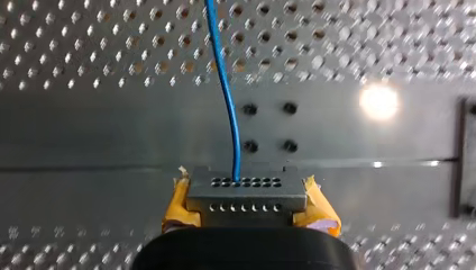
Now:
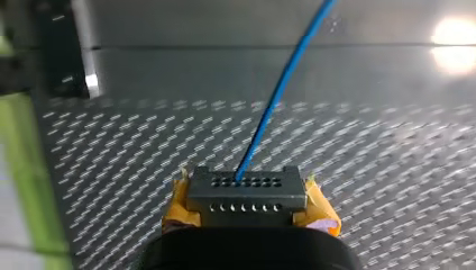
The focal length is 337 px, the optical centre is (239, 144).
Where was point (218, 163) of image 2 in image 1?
out of view
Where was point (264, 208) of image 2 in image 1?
moved
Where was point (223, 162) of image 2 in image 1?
out of view
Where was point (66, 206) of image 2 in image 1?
out of view
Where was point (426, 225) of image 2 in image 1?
out of view
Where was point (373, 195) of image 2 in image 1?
out of view
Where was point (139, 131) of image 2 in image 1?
out of view
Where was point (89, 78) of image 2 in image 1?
out of view
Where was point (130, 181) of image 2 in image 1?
out of view
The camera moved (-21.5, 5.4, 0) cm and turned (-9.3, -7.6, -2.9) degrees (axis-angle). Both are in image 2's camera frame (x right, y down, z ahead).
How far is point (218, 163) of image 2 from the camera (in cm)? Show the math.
Match in image 1: out of view, so can't triangulate
Depth by eye: about 35.4 cm
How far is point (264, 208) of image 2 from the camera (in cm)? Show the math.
Match in image 1: it moved, so can't triangulate
Depth by eye: about 11.7 cm
